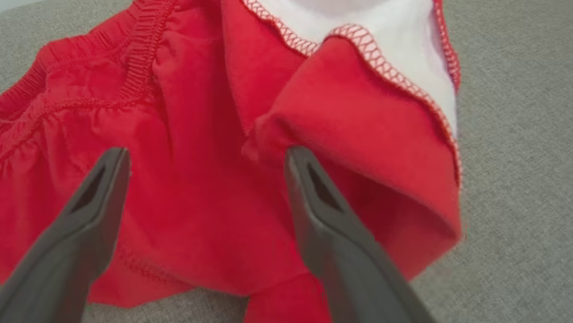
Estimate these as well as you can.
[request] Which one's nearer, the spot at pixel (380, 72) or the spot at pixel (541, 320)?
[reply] The spot at pixel (380, 72)
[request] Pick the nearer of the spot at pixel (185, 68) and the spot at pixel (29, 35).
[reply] The spot at pixel (185, 68)
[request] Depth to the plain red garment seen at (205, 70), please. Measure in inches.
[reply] 5.8 in
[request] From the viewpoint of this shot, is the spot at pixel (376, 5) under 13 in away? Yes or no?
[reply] Yes
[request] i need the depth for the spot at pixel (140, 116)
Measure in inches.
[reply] 5.5 in
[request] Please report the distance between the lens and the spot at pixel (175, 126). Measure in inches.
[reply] 5.6 in
